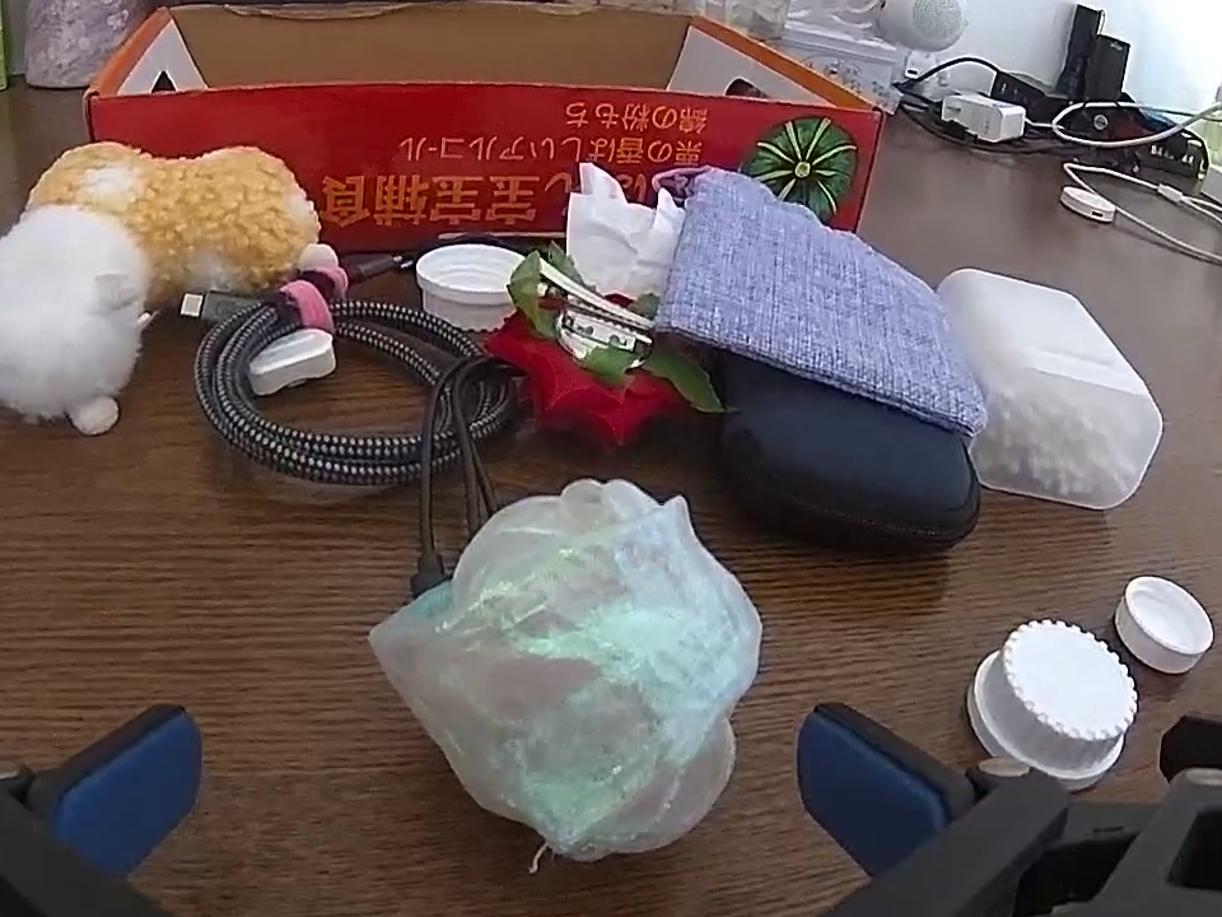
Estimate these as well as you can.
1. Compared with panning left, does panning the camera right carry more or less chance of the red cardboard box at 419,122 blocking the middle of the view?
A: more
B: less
B
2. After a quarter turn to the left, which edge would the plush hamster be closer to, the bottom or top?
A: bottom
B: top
A
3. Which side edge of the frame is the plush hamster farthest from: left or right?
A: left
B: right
B
